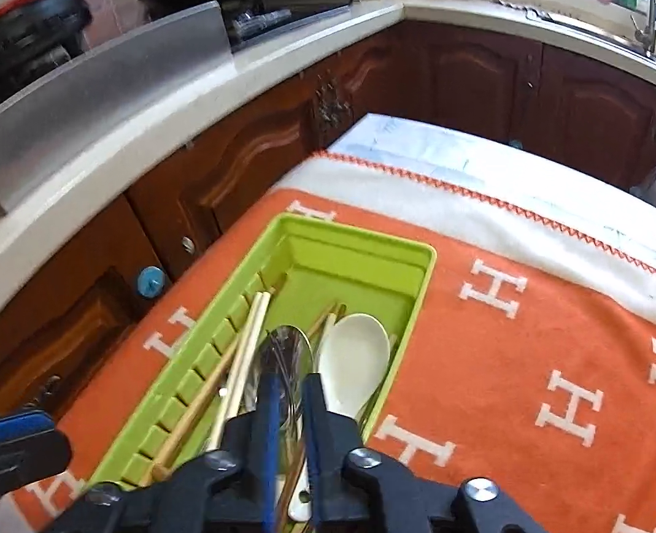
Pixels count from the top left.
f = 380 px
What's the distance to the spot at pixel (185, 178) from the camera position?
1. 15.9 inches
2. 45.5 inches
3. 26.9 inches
1
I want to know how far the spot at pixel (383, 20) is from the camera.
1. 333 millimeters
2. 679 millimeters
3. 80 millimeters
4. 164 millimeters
2
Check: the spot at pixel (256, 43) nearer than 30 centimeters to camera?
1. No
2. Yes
1
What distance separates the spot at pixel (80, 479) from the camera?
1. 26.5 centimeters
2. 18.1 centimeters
2
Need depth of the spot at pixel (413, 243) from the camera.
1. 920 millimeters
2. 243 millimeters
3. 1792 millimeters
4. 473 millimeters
2
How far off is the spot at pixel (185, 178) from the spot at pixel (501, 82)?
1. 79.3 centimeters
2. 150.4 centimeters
1
